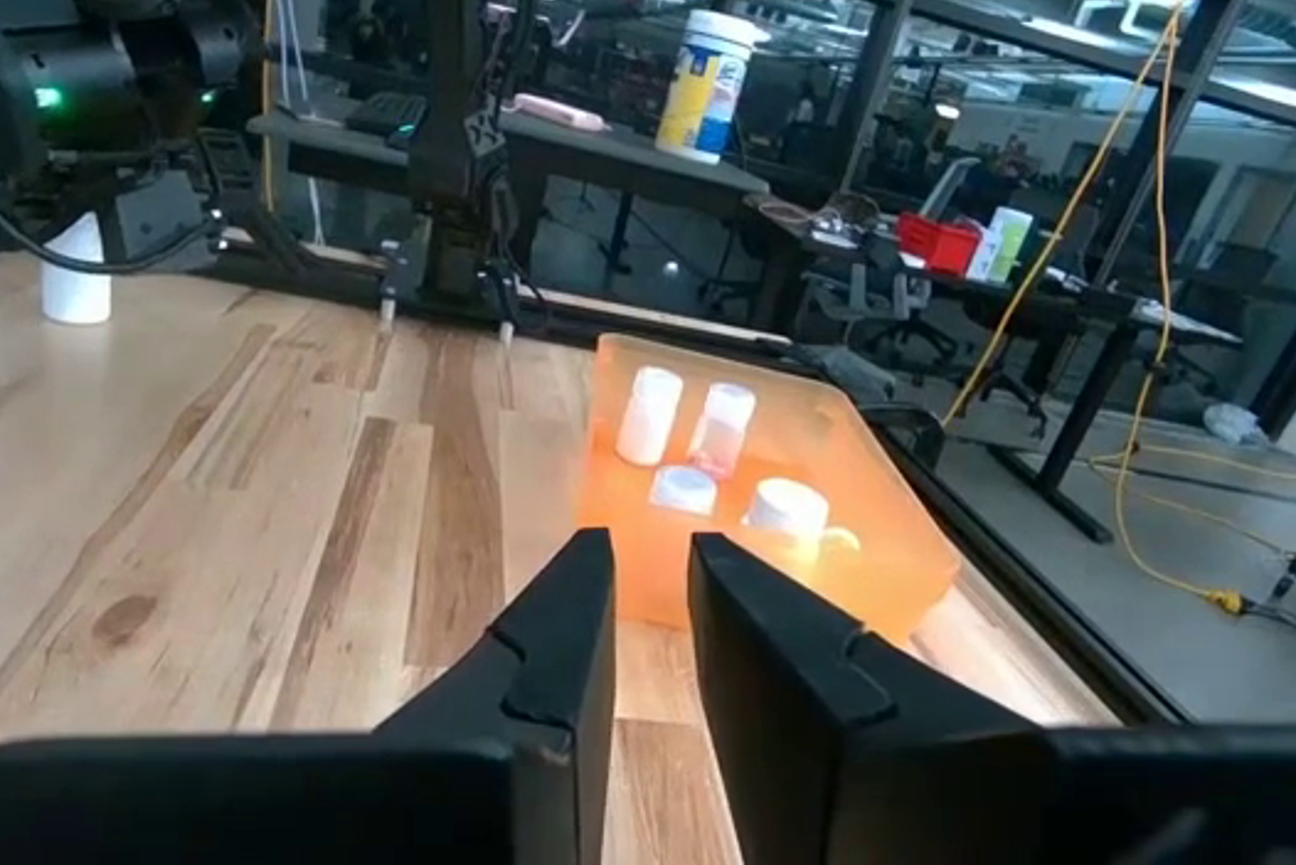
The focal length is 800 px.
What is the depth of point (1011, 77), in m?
3.552
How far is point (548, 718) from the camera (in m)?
0.060
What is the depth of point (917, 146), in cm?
361.3
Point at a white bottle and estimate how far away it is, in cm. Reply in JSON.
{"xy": [656, 385], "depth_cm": 52.3}
